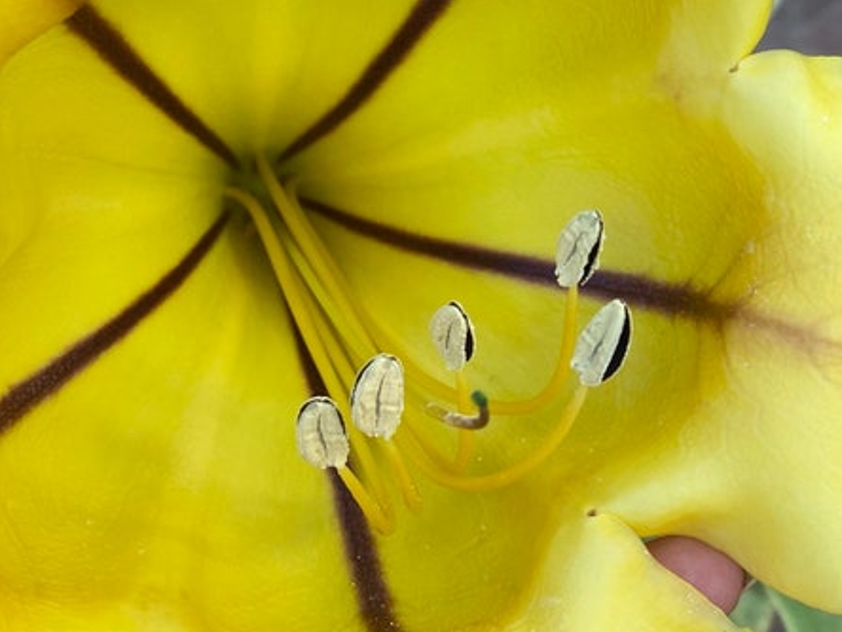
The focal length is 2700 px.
Depth reading at the yellow filament at pixel x=363, y=338 in metres? 0.40
How far is pixel x=281, y=625 from where the picture was taken in metres? 0.40
I want to know how far pixel x=738, y=441 is from the camera. (in metres) 0.38
Check: pixel x=658, y=323 nearer than 0.2 metres to camera? Answer yes or no. no
What depth does the camera see pixel x=260, y=498 at in metres? 0.40
dist pixel x=260, y=498 to the yellow filament at pixel x=363, y=338 in metres? 0.03
